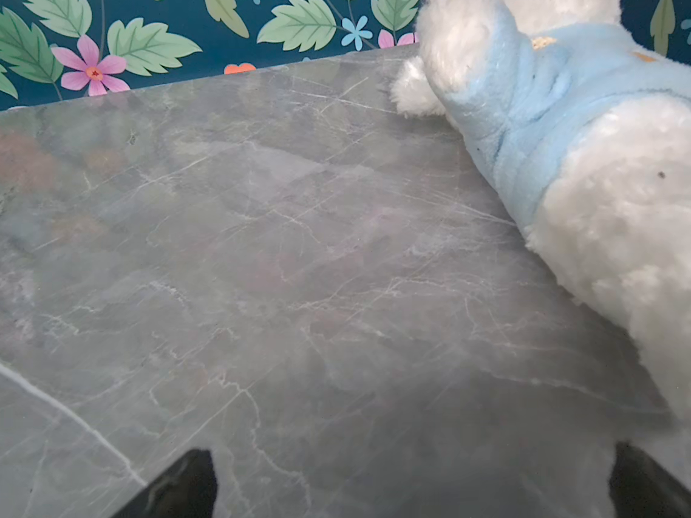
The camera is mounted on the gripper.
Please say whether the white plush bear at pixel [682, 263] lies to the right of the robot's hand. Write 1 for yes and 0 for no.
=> 1
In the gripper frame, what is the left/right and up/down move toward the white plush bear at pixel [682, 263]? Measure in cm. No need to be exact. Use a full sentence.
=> To line the gripper up with the white plush bear at pixel [682, 263] in its own frame, it should move 8 centimeters right and 3 centimeters up.
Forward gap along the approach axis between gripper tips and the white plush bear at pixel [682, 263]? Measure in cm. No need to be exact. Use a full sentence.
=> The forward offset of the white plush bear at pixel [682, 263] from the gripper's fingertips along the approach axis is 4 centimeters.
